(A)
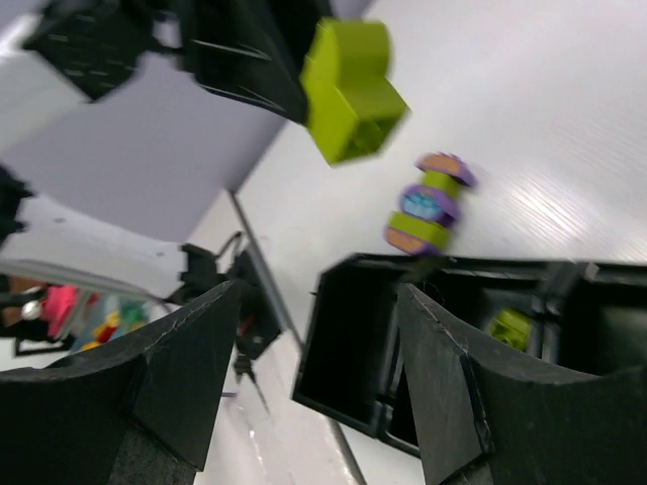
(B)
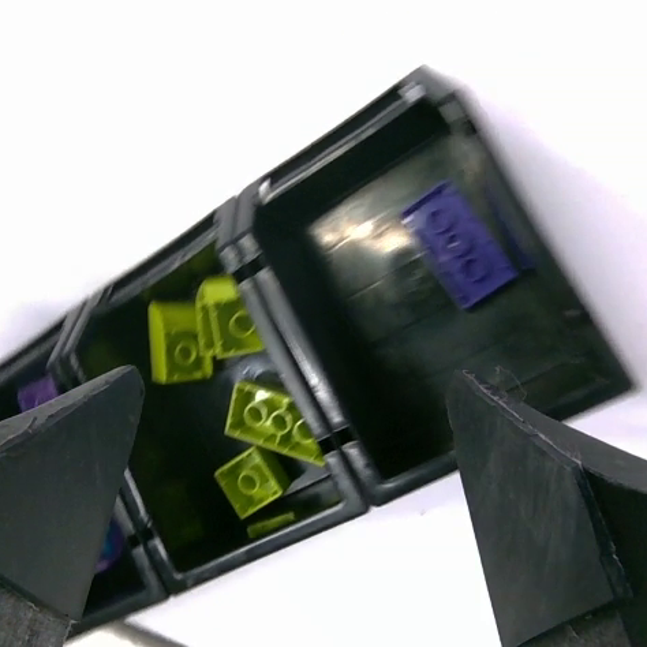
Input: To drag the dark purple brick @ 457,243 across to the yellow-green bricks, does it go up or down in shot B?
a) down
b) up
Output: a
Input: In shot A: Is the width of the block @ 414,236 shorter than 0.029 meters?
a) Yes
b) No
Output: b
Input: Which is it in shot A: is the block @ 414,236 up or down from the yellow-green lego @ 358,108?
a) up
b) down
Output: b
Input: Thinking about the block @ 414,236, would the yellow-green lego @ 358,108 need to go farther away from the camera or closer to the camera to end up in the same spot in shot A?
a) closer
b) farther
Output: b
